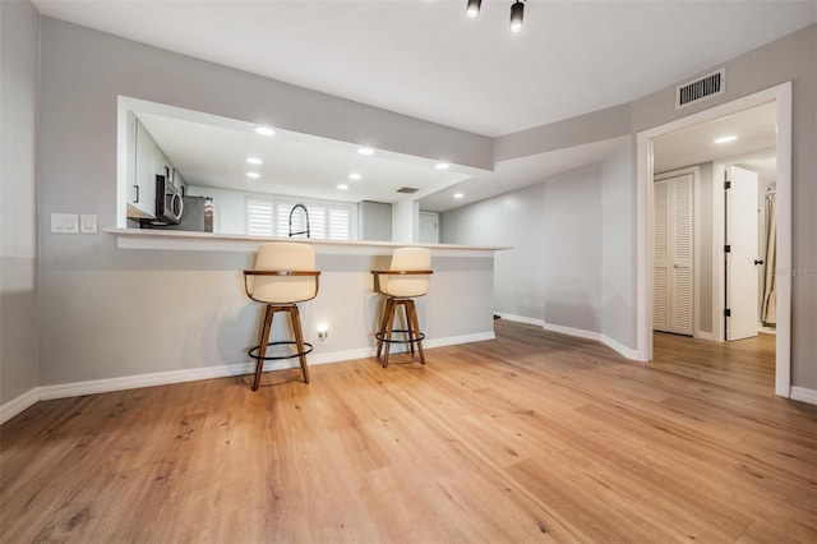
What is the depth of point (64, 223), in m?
1.938
